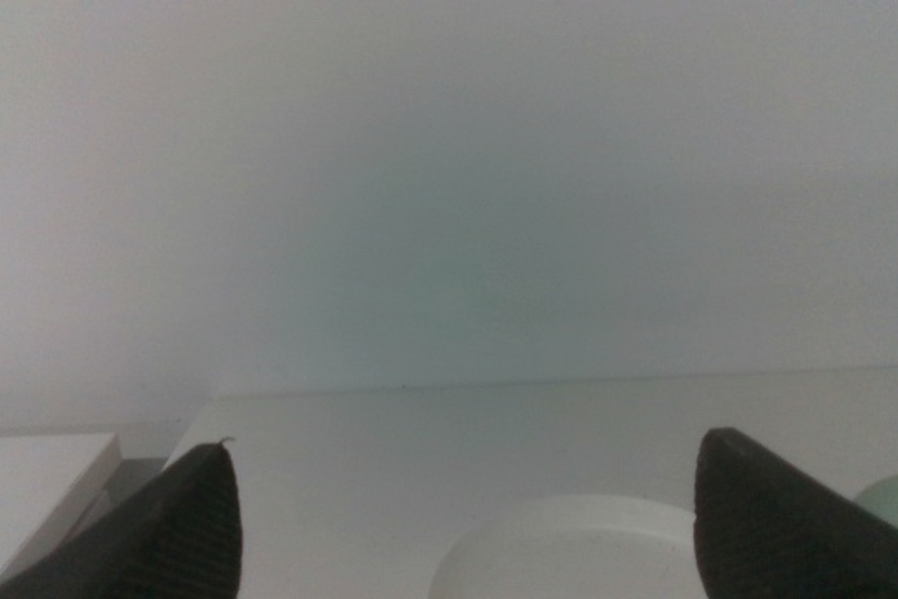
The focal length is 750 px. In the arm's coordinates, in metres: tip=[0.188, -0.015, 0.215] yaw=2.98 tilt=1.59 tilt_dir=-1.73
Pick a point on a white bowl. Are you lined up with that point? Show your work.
White bowl: pixel (577, 549)
Going straight down, the gripper lands: below the image
Gap right in the image ≈ 0.074 m
Gap up in the image ≈ 0.268 m
Image right, in the arm's axes = (cos(yaw), sin(yaw)) = (cos(2.98), sin(2.98)) = (-0.987, 0.161)
Image up, in the arm's axes = (-sin(yaw), cos(yaw)) = (-0.161, -0.987)
Move = gap right × image right + gap up × image up = 0.074 × (-0.987, 0.161) + 0.268 × (-0.161, -0.987) = (-0.116, -0.253) m
Goal = tip + move = (0.188, -0.015) + (-0.116, -0.253) = (0.072, -0.268) m
Length of the move = √((-0.116)² + (-0.253)²) = 0.278 m
Lined up (within 0.02 m)? 0.278 ≥ 0.02, so no
